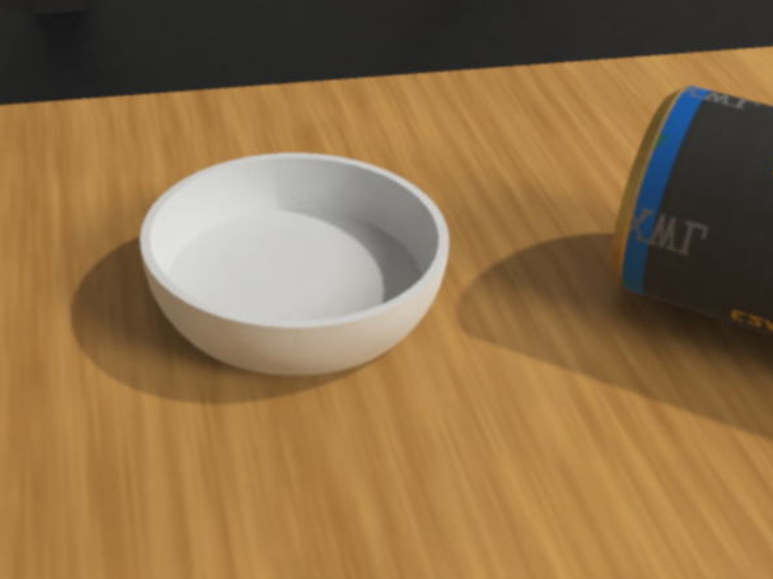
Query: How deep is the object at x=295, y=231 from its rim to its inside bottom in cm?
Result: 2 cm
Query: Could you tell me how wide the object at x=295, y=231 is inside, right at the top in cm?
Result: 9 cm
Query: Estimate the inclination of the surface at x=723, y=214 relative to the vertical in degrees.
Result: 29 deg
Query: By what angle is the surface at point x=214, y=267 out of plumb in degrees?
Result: 90 deg
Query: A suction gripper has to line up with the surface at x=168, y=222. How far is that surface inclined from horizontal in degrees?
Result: 82 deg
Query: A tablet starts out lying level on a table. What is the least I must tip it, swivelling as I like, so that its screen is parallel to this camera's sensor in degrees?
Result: 53 deg
